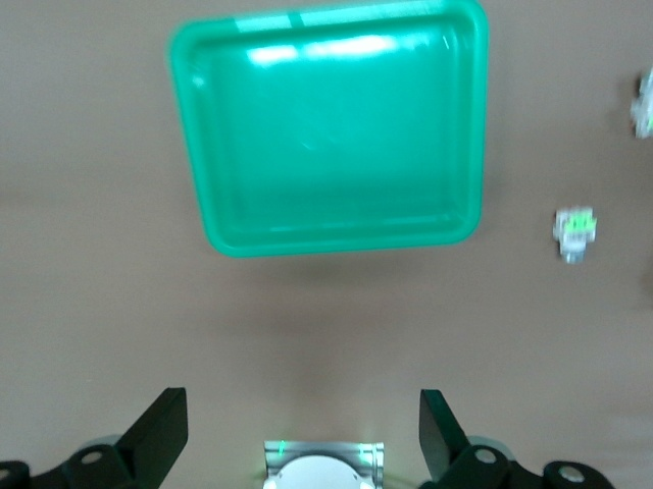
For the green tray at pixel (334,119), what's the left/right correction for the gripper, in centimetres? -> Something like 1.5 centimetres right.
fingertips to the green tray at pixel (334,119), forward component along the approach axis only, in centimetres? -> Roughly 31.3 centimetres ahead of the tips.
